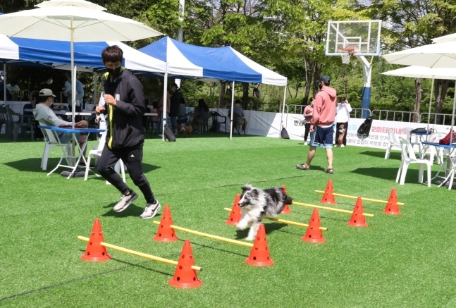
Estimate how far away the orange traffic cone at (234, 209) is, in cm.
604.3
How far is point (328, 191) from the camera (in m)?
7.520
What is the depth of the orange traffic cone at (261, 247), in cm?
453.5
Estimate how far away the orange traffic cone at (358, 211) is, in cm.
620.7
